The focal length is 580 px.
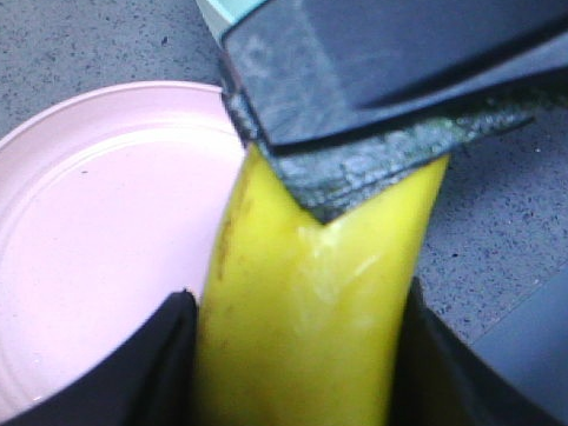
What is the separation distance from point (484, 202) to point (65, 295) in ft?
0.73

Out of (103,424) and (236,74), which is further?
(236,74)

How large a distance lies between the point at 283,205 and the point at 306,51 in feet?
0.09

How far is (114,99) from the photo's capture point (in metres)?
0.30

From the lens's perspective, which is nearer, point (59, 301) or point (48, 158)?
point (59, 301)

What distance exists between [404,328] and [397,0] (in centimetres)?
6.1

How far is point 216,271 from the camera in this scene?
0.353 feet

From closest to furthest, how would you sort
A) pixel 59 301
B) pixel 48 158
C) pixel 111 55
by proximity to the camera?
1. pixel 59 301
2. pixel 48 158
3. pixel 111 55

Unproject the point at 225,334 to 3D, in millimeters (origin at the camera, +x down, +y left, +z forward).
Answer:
(22, 11, 105)

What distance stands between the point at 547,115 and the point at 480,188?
7.2cm

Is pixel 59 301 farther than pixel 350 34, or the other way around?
pixel 59 301

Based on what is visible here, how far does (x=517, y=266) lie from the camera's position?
11.93 inches

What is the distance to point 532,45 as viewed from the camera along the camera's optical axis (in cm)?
8.7

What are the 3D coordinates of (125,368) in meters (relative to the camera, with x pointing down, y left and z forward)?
(0.024, 0.024, 0.089)

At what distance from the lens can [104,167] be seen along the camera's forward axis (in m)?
0.31

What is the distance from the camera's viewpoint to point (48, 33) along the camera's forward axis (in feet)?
1.14

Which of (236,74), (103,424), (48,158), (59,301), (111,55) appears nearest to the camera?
(103,424)

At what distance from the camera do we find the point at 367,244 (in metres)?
0.10

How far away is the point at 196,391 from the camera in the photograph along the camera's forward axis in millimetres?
109

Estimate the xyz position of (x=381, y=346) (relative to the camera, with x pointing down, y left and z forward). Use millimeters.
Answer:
(24, -18, 105)

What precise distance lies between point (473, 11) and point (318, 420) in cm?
7.3

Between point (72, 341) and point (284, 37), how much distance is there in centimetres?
22.0

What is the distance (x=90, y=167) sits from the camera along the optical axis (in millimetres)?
306
